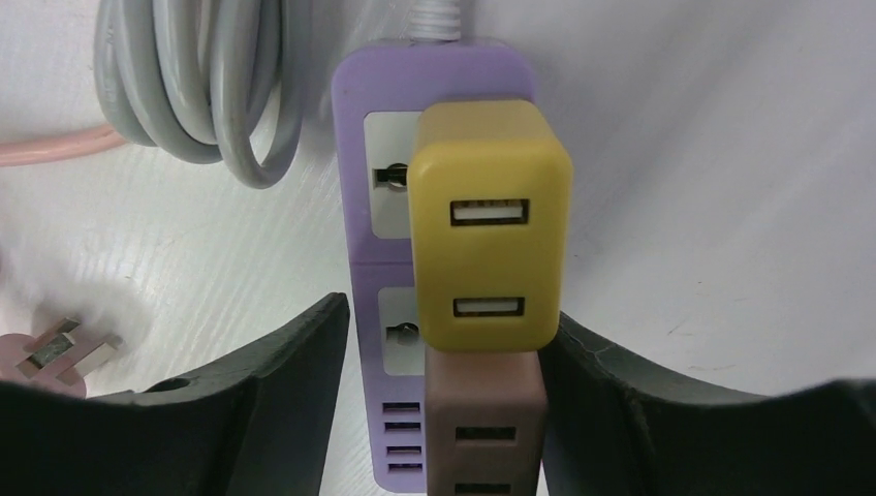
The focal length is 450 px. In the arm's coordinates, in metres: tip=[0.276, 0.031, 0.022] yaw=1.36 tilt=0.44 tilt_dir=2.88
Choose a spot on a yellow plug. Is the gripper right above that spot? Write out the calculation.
Yellow plug: at (491, 164)
Spot straight below the gripper: (431, 299)
Gap right in the picture ~ 0.008 m
Gap up in the picture ~ 0.062 m
Picture right, in the arm's axes = (cos(yaw), sin(yaw)) = (cos(1.36), sin(1.36)) = (0.209, 0.978)
Picture up, in the arm's axes = (-sin(yaw), cos(yaw)) = (-0.978, 0.209)
Move = gap right * picture right + gap up * picture up = 0.008 * (0.209, 0.978) + 0.062 * (-0.978, 0.209) = (-0.059, 0.021) m
New position = tip + move = (0.276, 0.031) + (-0.059, 0.021) = (0.217, 0.052) m
Distance to move = sqrt((-0.059)**2 + 0.021**2) = 0.063 m
Lined up (within 0.02 m)? 0.063 >= 0.02, so no
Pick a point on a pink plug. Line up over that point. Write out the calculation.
Pink plug: at (47, 362)
Spot straight below the gripper: (431, 299)
Gap right in the picture ~ -0.139 m
Gap up in the picture ~ -0.026 m
Picture right, in the arm's axes = (cos(yaw), sin(yaw)) = (cos(1.36), sin(1.36)) = (0.209, 0.978)
Picture up, in the arm's axes = (-sin(yaw), cos(yaw)) = (-0.978, 0.209)
Move = gap right * picture right + gap up * picture up = -0.139 * (0.209, 0.978) + (-0.026) * (-0.978, 0.209) = (-0.004, -0.141) m
New position = tip + move = (0.276, 0.031) + (-0.004, -0.141) = (0.272, -0.110) m
Distance to move = sqrt((-0.004)**2 + (-0.141)**2) = 0.141 m
Lined up to begin with (within 0.02 m)? 0.141 >= 0.02, so no
